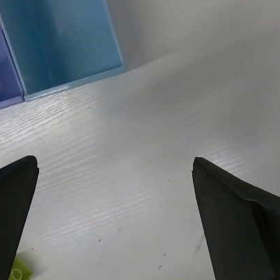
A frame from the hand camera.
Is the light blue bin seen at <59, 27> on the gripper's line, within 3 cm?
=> no
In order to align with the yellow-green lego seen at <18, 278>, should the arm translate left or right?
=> Should be left.
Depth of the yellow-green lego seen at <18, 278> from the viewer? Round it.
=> 28 cm or so.
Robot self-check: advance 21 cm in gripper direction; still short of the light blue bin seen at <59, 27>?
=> no
